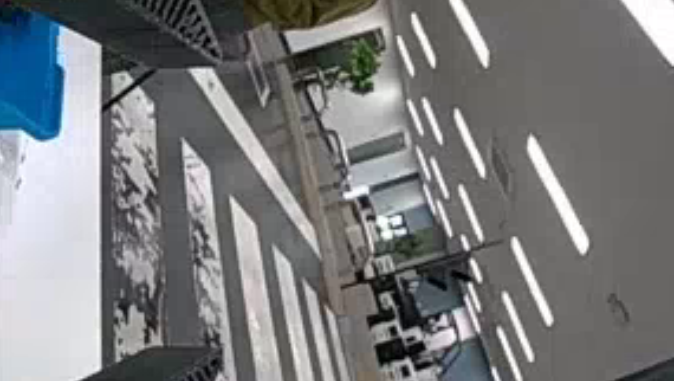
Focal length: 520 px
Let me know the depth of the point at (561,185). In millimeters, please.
4545 millimeters.
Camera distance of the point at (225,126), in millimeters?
4642 millimeters.
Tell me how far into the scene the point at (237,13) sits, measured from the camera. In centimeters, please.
165.4 centimeters.
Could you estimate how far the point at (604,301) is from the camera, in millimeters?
4338 millimeters.
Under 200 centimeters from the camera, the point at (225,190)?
No.
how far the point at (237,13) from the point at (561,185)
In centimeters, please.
378.1 centimeters.
